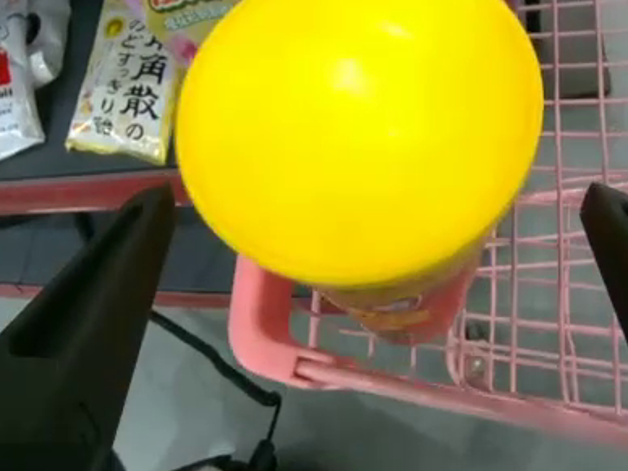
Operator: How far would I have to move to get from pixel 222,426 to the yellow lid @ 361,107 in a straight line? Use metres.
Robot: 0.994 m
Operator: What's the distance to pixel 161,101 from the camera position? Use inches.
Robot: 20.3 in
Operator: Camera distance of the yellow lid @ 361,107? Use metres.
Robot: 0.082 m
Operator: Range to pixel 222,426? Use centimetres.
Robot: 98.7 cm
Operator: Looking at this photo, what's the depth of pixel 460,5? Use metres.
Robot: 0.089 m
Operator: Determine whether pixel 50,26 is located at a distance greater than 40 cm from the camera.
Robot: Yes
